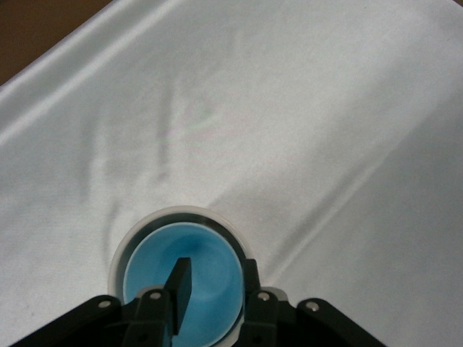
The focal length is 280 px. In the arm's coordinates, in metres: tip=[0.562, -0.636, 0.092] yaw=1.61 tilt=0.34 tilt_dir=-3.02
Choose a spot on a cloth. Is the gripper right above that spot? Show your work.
Cloth: at (302, 119)
Going straight down, the gripper lands at: (221, 276)
Error right in the image ≈ 0.080 m
Error up in the image ≈ 0.144 m
Image right, in the arm's axes = (cos(yaw), sin(yaw)) = (cos(1.61), sin(1.61)) = (-0.039, 0.999)
Image up, in the arm's axes = (-sin(yaw), cos(yaw)) = (-0.999, -0.039)
Move = error right × image right + error up × image up = 0.080 × (-0.039, 0.999) + 0.144 × (-0.999, -0.039) = (-0.147, 0.074) m
New position = tip + move = (0.562, -0.636) + (-0.147, 0.074) = (0.415, -0.562) m
Length of the move = √((-0.147)² + 0.074²) = 0.165 m
Lined up (within 0.02 m)? 0.165 ≥ 0.02, so no
